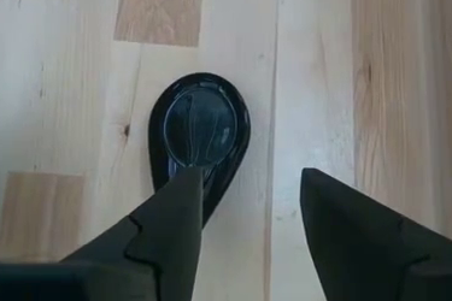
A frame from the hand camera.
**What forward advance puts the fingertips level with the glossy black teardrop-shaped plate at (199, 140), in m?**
0.082

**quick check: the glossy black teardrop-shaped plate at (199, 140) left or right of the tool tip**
left

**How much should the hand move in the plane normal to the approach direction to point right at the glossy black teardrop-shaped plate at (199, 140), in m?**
0.020 to the left / 0.024 down

